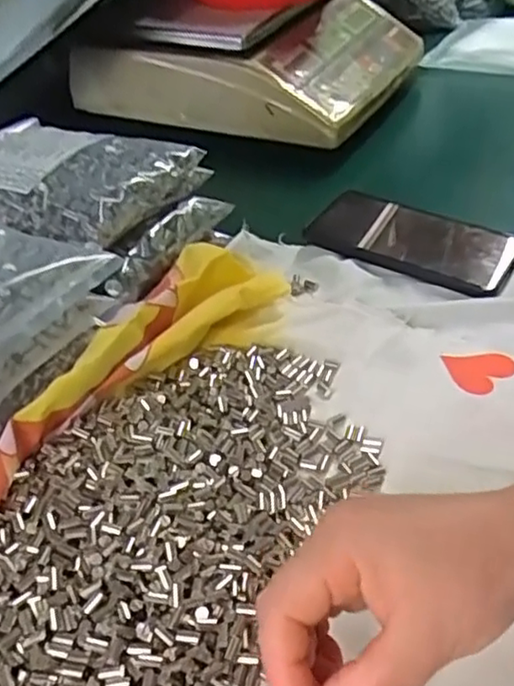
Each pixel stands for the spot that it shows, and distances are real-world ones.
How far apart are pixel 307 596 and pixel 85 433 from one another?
0.219m

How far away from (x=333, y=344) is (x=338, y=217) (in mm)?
147

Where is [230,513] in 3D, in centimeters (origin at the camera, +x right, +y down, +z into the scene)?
(-1.4, 9.1, 34.1)

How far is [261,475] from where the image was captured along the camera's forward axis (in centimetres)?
36.3

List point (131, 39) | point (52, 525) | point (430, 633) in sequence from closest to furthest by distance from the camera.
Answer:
point (430, 633)
point (52, 525)
point (131, 39)

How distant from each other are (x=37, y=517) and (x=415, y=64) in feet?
2.349

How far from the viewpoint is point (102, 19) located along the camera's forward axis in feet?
2.301

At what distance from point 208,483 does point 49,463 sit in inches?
3.69

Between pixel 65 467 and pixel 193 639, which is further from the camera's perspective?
pixel 65 467

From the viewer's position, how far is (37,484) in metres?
0.365

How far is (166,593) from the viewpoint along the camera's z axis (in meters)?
0.301

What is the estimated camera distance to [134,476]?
35.4 centimetres

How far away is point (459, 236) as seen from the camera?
51.3 cm

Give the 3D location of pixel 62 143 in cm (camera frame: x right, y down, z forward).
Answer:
(-13.8, -14.1, 49.9)

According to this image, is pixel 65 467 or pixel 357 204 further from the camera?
pixel 357 204

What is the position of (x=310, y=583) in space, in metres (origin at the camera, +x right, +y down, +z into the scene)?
(0.018, 0.081, 0.210)

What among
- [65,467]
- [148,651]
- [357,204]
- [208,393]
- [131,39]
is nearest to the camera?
[148,651]

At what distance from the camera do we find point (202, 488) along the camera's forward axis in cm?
35.3

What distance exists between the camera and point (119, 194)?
45.0 centimetres

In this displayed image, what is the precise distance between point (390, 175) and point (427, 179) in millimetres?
42

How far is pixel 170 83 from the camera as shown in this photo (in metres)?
0.706

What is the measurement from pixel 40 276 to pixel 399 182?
1.556 ft

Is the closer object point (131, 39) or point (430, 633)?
point (430, 633)
